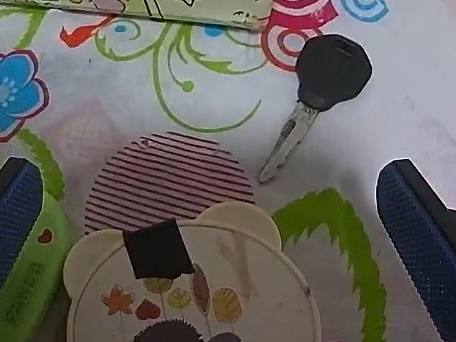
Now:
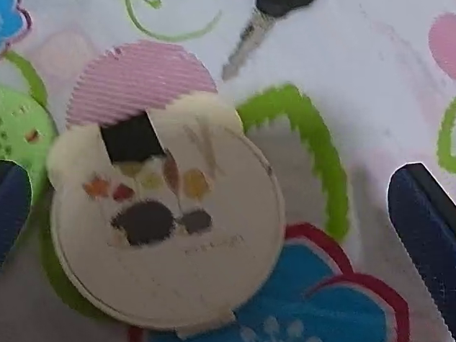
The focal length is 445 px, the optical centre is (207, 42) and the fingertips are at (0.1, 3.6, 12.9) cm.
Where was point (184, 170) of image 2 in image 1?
[216, 289]
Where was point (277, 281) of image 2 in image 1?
out of view
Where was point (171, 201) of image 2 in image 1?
[200, 322]
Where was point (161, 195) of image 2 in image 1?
[188, 315]
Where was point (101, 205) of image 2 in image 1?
[122, 321]
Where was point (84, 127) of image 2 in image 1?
[105, 232]
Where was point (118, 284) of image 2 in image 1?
out of view
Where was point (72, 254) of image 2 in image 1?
out of view
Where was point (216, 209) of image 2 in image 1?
[247, 332]
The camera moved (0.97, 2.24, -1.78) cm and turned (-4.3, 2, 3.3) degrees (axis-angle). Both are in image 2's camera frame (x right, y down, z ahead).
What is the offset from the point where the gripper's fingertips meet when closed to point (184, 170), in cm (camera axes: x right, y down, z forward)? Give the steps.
Match in image 1: (216, 289)
Lens distortion: too large to triangulate
Estimated depth: about 13.9 cm
Right of the camera = (x - centre x) * depth / focal length = (184 - 207) * 13.9 / 445 = -0.7 cm
Down from the camera = (y - centre y) * depth / focal length = (170 - 42) * 13.9 / 445 = 4.0 cm
From the fingertips = (right, down, depth) - fingertips = (-0.7, 4.0, 13.9) - (0.1, 3.6, 12.9) = (-0.8, 0.4, 1.0) cm
Between the fingers? maybe
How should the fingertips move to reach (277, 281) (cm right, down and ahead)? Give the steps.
Match in image 1: out of view, so can't triangulate
Estimated depth: about 12.4 cm
Right of the camera: about 2.2 cm
Down from the camera: about 7.5 cm
From the fingertips = (right, down, depth) - fingertips = (2.2, 7.5, 12.4) - (0.1, 3.6, 12.9) = (2.1, 3.9, -0.5) cm
Between the fingers? no
